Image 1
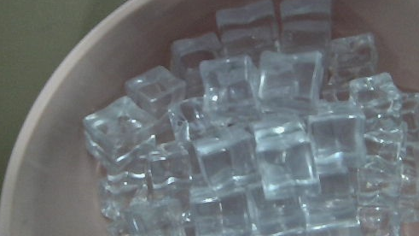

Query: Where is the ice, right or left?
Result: Right.
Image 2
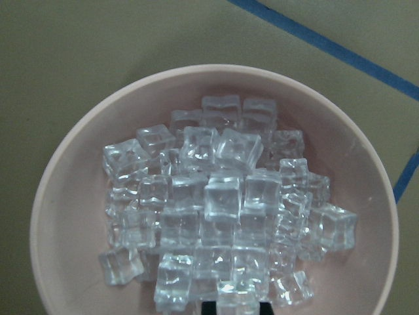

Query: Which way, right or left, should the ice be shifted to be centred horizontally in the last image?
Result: Right.
